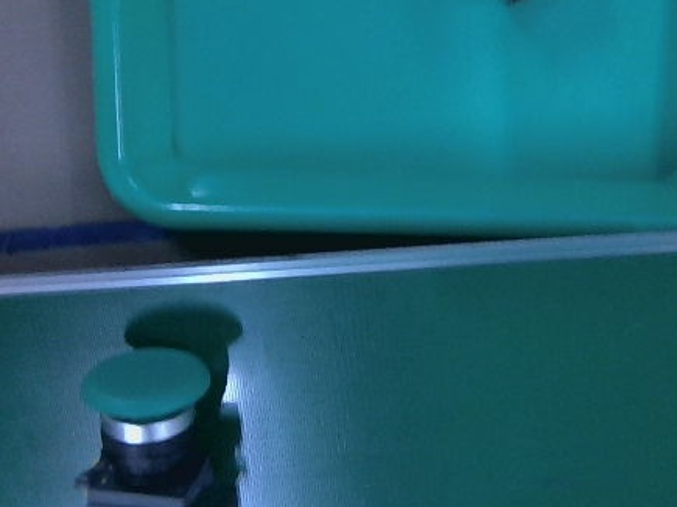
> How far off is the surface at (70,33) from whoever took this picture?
11.7 in.
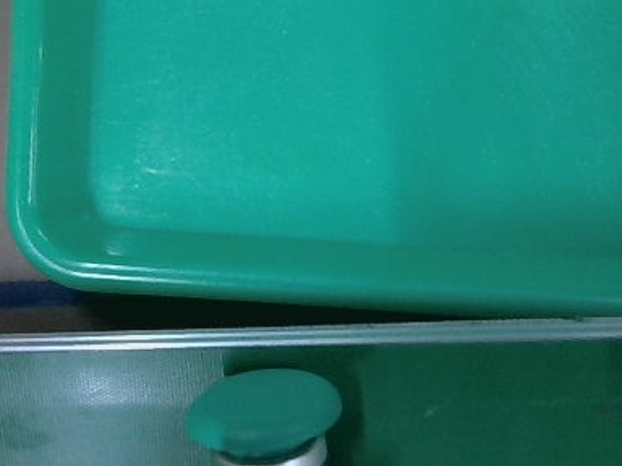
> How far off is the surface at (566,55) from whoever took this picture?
10.3 in.
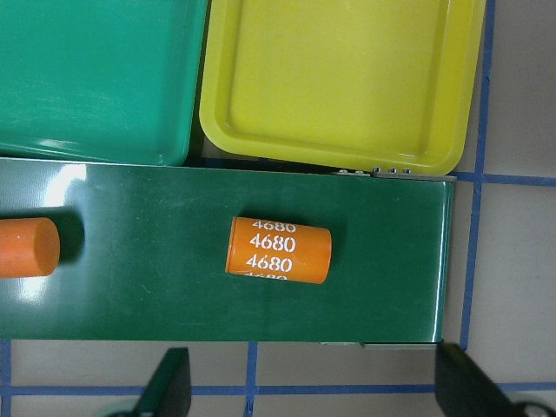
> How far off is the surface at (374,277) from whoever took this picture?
14.2 in.
